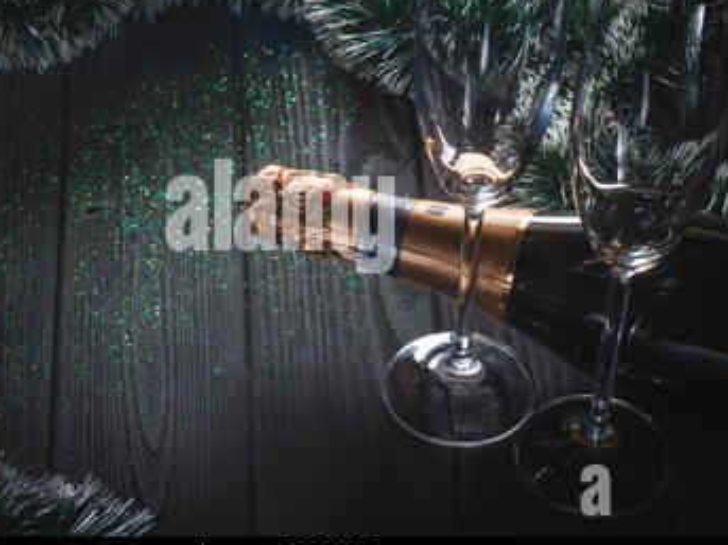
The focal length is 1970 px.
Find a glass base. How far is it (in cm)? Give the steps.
Pixel: (457, 391)
Opposite edges: (383, 384), (533, 399)
Size in the image = √((533 − 383)² + (399 − 384)²) = 151 px
Physical size ≈ 6.5 cm
Distance from the camera = focal length × physical size / size in the image = 1970 × 6.5 / 151 = 84.8 cm
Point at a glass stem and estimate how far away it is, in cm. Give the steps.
Pixel: (608, 359)
Opposite edges: (595, 442), (620, 276)
Size in the image = √((620 − 595)² + (442 − 276)²) = 168 px
Physical size ≈ 6.8 cm
Distance from the camera = focal length × physical size / size in the image = 1970 × 6.8 / 168 = 79.7 cm
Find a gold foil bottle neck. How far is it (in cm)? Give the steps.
Pixel: (412, 234)
Opposite edges: (253, 183), (514, 266)
Size in the image = √((514 − 253)² + (266 − 183)²) = 274 px
Physical size ≈ 12.2 cm
Distance from the camera = focal length × physical size / size in the image = 1970 × 12.2 / 274 = 87.7 cm
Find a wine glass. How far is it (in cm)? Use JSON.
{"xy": [635, 215], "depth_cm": 73.9}
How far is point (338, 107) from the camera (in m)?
0.995
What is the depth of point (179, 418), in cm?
82.7
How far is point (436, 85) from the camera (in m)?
0.772
